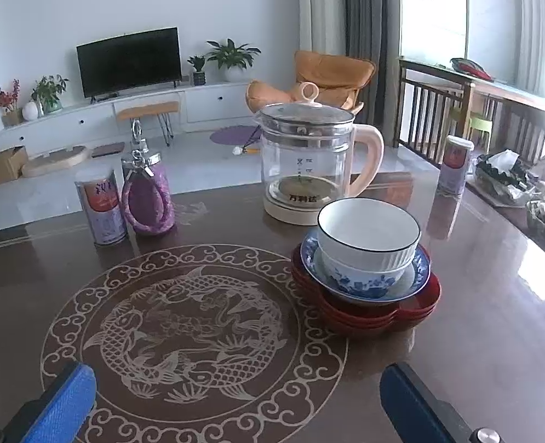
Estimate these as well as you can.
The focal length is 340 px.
- Camera distance of the surface at (520,208) (inches)? Format: JSON
- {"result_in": 30.5}
- For this image, determine the depth of the surface at (48,129). I need it in inches. Format: JSON
- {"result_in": 93.2}
- Given the surface at (439,158) and the surface at (367,208), return the one farther from the camera. Format: JSON
- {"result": "surface at (439,158)"}
- How much greater is the camera distance to the surface at (85,160) than to the surface at (47,359) (inches)? Format: JSON
- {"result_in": 80.8}
- Report the depth value at the surface at (102,231). I need it in inches. Format: JSON
- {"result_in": 19.1}
- Between the surface at (47,359) and the surface at (102,231), how far is it (inches)? Format: JSON
- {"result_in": 9.1}
